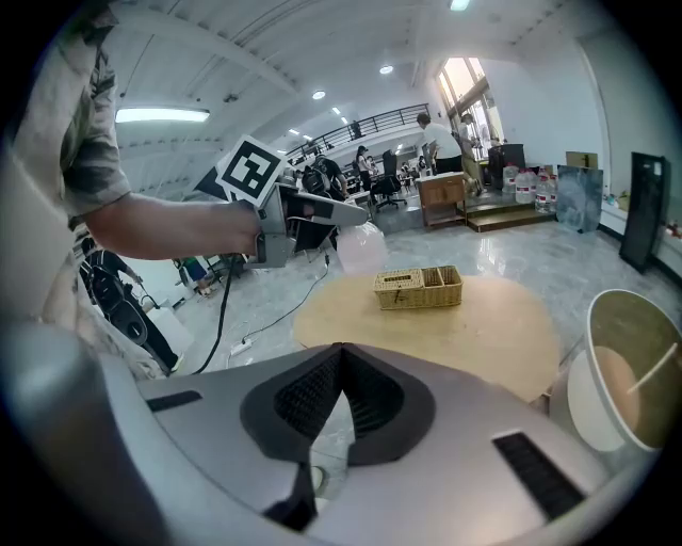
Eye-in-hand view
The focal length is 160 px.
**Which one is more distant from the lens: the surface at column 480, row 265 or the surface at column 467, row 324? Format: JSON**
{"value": "surface at column 480, row 265"}

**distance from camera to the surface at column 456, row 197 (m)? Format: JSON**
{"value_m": 1.88}

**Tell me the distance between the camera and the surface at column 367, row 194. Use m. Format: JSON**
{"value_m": 2.21}

